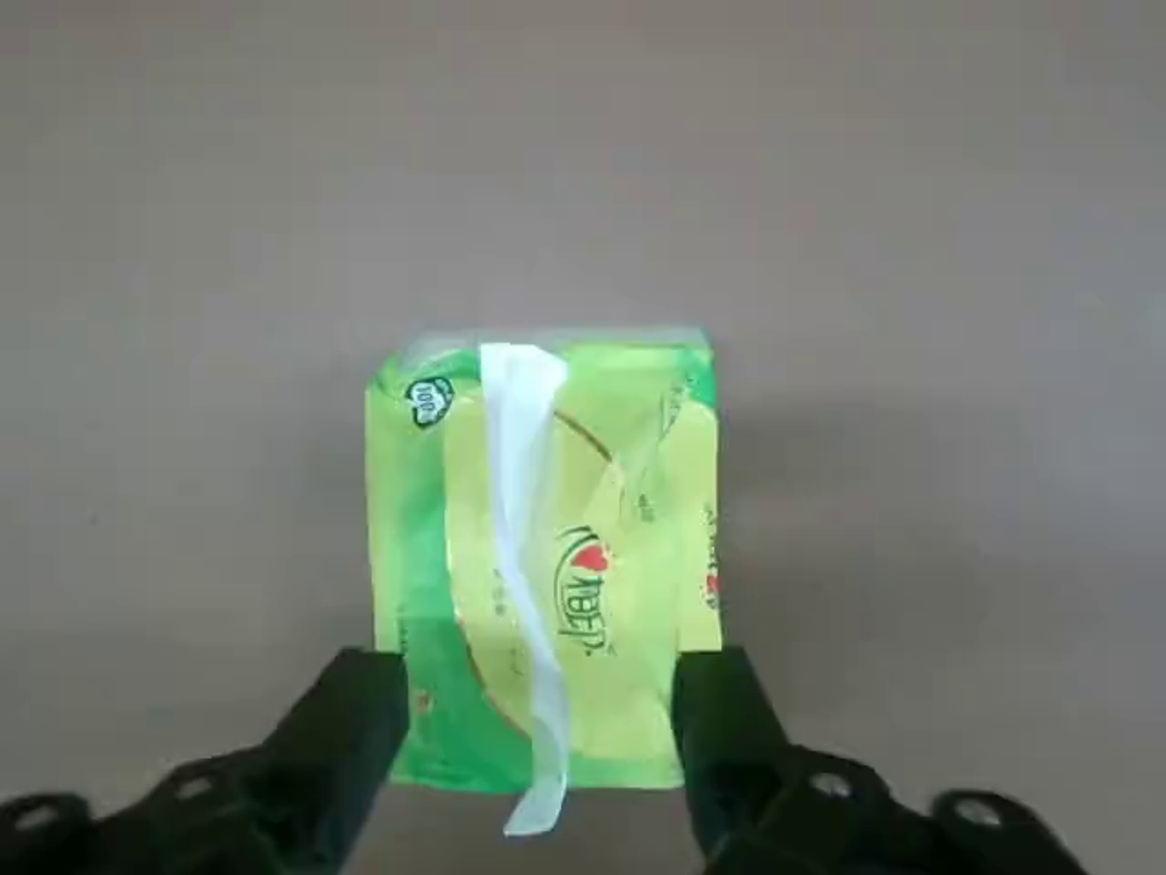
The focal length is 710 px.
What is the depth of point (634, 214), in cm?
24.5
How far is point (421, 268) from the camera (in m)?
0.24
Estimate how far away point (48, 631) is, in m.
0.25
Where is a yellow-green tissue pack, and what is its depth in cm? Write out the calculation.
Pixel: (540, 473)
Opposite edges: (538, 340), (553, 825)
Size in the image = √((553 - 538)² + (825 - 340)²) = 485 px
Actual size ≈ 12.2 cm
Depth = focal length · actual size / size in the image = 710 · 12.2 / 485 = 17.9 cm
